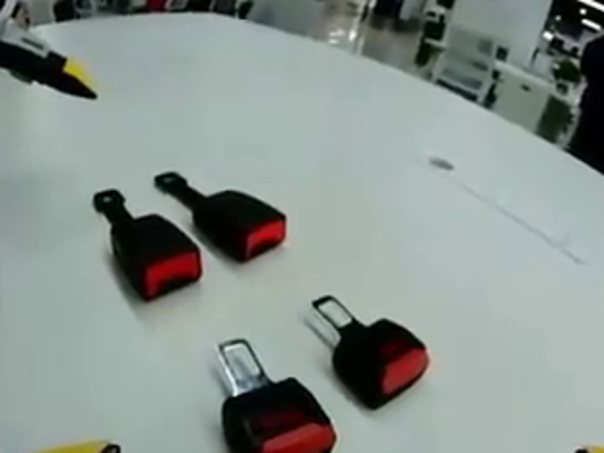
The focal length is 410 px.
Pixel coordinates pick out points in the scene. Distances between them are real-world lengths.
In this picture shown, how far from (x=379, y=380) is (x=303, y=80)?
0.747 metres

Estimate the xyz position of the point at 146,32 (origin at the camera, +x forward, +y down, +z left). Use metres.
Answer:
(1.113, -0.603, 0.486)

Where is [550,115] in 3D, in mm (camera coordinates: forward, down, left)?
(2580, -854, -1817)

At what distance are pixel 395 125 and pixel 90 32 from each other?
39.74 inches

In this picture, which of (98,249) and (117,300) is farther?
(98,249)

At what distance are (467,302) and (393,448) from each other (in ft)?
0.564

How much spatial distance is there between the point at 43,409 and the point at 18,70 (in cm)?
28.4

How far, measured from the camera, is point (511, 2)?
169.58 inches

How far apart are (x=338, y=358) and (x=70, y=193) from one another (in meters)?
0.309

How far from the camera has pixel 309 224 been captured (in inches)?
15.86

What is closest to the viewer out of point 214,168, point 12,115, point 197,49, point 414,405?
point 414,405

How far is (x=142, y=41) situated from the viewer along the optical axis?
3.239 feet

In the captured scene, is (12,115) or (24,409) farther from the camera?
(12,115)

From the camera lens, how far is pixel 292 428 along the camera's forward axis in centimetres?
19.6

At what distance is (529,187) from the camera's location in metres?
0.626

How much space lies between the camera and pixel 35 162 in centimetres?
41.2

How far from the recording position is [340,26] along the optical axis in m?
5.549

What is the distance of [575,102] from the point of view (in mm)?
2437

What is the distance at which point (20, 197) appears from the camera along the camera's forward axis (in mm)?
354

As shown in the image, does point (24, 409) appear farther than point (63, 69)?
No

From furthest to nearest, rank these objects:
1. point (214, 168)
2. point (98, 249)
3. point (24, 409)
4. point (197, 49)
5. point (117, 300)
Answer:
1. point (197, 49)
2. point (214, 168)
3. point (98, 249)
4. point (117, 300)
5. point (24, 409)

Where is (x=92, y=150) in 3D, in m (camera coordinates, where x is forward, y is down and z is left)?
(0.451, -0.095, 0.256)

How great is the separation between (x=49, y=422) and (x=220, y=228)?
0.663 ft
